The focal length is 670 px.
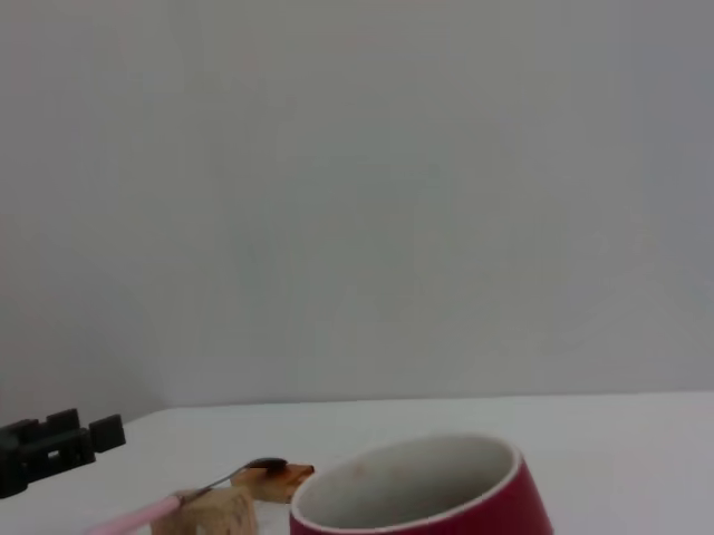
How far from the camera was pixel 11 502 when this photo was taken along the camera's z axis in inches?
24.32

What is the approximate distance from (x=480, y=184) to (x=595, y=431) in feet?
0.689

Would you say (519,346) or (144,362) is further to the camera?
(144,362)

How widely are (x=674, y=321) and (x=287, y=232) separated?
0.359 meters

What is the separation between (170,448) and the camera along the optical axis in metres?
0.676

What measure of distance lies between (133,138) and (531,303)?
481 millimetres

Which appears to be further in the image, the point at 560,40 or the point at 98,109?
the point at 98,109

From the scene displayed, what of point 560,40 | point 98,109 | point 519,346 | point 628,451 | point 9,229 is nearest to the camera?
point 628,451

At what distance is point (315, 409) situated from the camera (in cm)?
69.1

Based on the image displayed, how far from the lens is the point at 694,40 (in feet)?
1.467

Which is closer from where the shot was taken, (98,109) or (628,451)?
(628,451)

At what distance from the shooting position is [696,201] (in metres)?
0.474

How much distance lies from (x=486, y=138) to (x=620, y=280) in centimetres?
15.0

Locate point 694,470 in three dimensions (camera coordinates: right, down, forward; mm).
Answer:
(184, 113, 381)

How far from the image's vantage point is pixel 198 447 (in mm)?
651

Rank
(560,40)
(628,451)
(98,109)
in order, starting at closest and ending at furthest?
(628,451)
(560,40)
(98,109)

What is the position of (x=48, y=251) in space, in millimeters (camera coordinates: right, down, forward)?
(-417, -24, 900)

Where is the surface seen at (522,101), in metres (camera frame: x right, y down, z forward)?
(0.120, -0.127, 0.516)

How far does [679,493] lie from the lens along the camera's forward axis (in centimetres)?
35.9

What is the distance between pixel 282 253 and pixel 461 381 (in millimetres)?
220

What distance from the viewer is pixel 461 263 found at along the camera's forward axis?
0.580 meters

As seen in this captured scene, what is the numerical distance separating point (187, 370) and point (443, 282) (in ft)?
1.231

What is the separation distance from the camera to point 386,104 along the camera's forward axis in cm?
57.8
